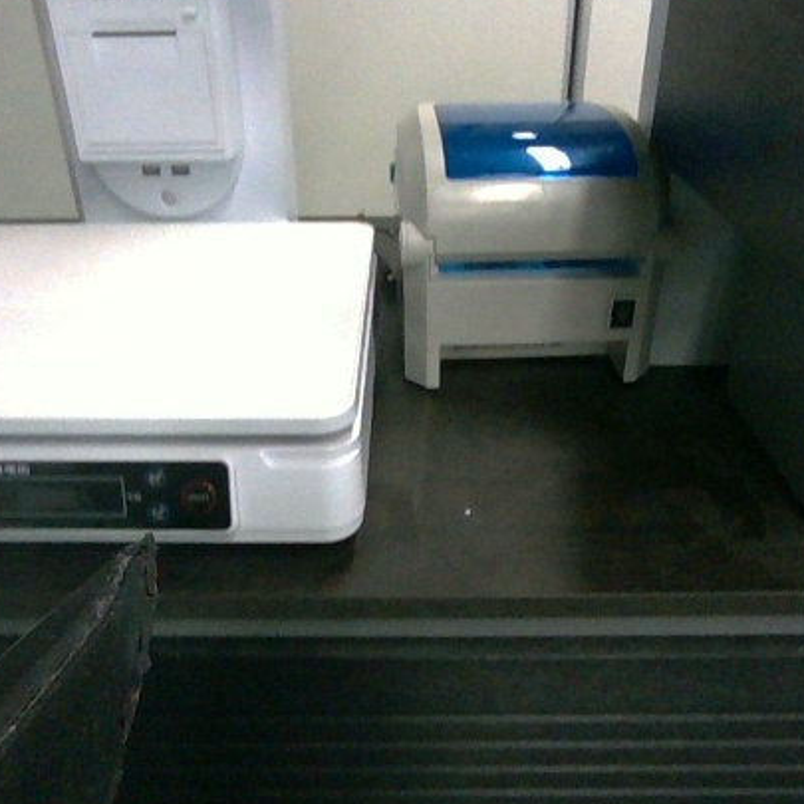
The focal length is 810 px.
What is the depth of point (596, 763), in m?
0.439
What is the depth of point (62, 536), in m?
0.391
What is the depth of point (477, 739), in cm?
42.9
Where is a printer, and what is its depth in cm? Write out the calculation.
Pixel: (529, 199)
Edge pixels: (400, 247), (656, 239)
Size in the image = √((656 - 400)² + (247 - 239)²) = 256 px
True size ≈ 16.2 cm
Distance = focal length × true size / size in the image = 810 × 16.2 / 256 = 51.3 cm
